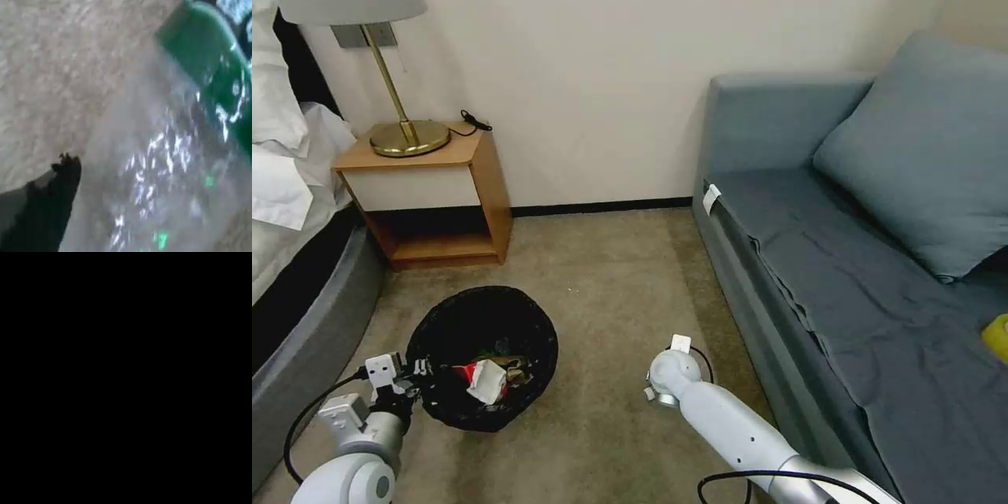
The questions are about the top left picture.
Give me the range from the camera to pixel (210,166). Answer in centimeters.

about 11.7 centimeters

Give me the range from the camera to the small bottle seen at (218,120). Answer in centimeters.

about 11.0 centimeters

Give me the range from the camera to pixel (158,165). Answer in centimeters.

about 12.5 centimeters

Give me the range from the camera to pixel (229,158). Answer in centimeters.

about 11.3 centimeters

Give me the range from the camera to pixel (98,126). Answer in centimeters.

about 15.8 centimeters

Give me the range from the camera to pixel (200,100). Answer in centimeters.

about 11.3 centimeters

